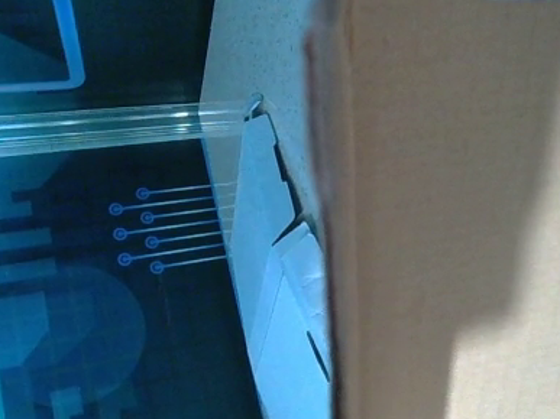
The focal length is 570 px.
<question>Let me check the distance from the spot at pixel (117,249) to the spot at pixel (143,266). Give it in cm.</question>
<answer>Around 4.2 cm</answer>
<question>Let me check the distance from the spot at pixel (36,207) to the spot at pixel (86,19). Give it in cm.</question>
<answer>Around 26.7 cm</answer>
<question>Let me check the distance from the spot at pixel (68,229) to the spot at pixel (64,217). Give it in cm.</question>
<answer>Around 1.7 cm</answer>
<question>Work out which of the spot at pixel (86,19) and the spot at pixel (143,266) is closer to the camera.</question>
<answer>The spot at pixel (86,19)</answer>
